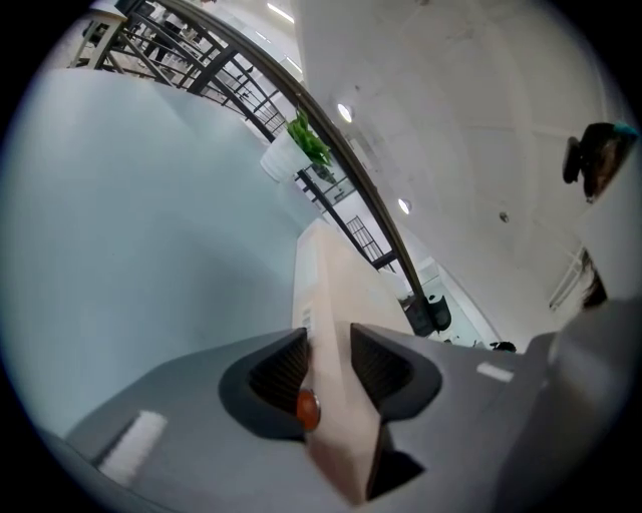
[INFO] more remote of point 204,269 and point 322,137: Point 322,137
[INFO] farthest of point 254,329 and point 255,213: Point 255,213
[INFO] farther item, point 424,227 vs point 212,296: Point 424,227
